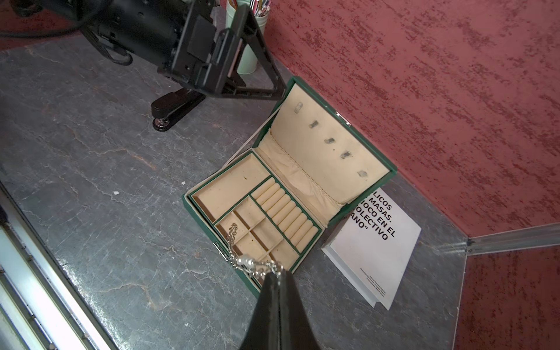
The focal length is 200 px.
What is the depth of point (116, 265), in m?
0.325
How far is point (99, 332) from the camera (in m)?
0.287
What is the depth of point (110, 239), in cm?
33.7
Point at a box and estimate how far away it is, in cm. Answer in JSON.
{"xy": [288, 187], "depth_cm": 41.7}
